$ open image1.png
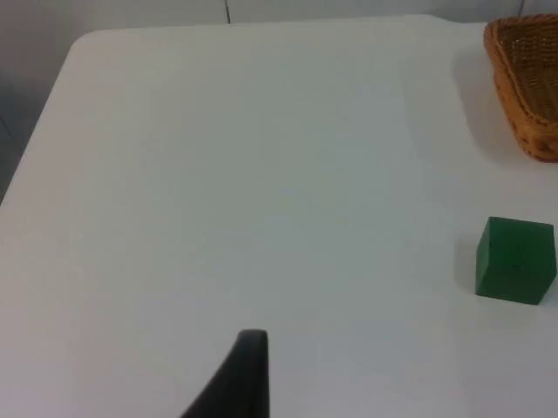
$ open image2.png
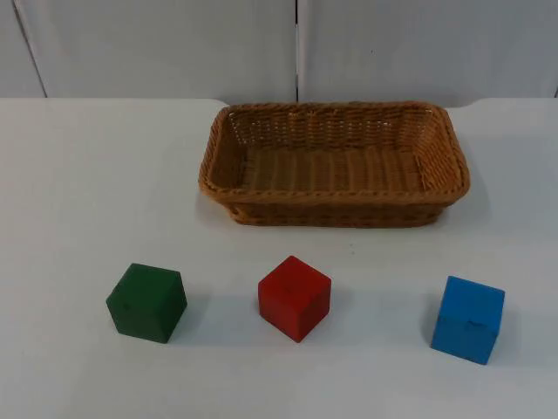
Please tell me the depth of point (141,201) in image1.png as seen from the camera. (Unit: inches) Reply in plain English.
21.1 inches, roughly.
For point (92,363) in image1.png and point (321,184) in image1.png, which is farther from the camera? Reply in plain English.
I'd go with point (321,184) in image1.png.
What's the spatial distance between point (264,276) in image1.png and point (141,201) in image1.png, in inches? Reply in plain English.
Around 6.2 inches.
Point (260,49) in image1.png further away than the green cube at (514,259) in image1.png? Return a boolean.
True
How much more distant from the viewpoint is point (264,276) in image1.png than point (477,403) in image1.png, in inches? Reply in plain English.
by 3.1 inches
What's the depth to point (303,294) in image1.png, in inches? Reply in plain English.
Around 18.1 inches.
